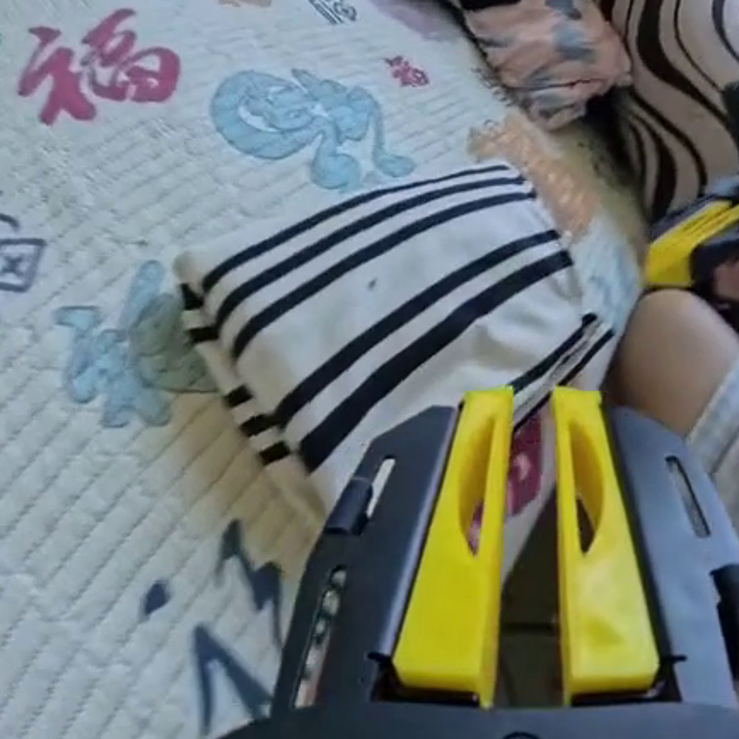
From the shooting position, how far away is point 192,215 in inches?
10.97

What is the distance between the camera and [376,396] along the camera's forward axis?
0.24 metres

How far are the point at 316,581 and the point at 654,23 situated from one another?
76.0 cm

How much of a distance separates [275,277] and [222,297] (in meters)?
0.03

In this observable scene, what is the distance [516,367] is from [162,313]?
0.680 feet

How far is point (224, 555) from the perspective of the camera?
0.22m

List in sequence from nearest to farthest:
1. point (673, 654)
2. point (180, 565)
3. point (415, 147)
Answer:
point (673, 654)
point (180, 565)
point (415, 147)

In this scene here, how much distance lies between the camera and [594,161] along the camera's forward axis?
59.8cm

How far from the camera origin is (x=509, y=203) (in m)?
0.34

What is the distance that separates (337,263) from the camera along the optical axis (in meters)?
0.26

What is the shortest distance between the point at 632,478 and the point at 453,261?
0.23 metres

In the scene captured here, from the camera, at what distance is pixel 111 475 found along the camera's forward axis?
214 mm

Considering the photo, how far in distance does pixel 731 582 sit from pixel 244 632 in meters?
0.21

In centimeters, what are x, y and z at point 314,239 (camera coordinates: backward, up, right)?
(-25.8, 6.8, -3.1)

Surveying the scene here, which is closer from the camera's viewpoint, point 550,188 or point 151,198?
point 151,198

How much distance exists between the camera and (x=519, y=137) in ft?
1.67

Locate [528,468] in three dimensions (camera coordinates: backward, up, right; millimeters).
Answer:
(-330, -73, 113)

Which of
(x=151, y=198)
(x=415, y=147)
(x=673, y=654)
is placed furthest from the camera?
(x=415, y=147)

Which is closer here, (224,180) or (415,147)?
(224,180)

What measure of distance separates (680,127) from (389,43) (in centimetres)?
40.1

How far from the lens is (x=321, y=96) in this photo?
0.37 metres

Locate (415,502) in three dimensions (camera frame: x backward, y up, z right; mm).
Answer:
(-88, -25, 8)

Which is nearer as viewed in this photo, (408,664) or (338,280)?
(408,664)
